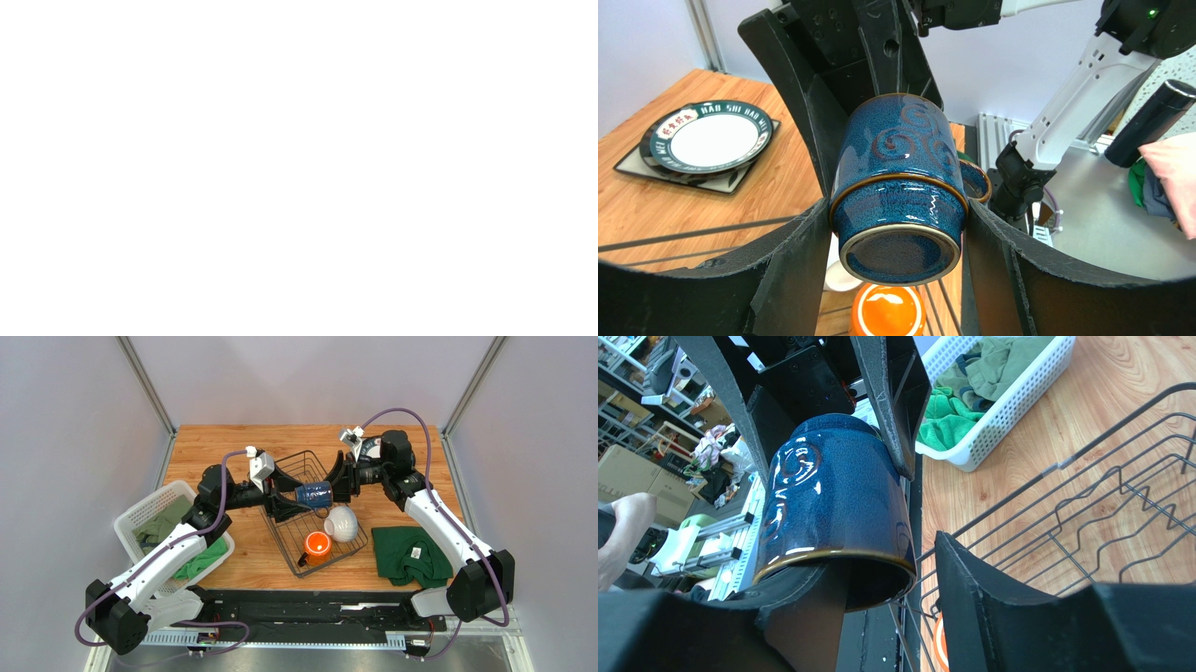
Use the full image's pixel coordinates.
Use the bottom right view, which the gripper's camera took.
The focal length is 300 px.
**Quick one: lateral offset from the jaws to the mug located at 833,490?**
0.8 inches left.

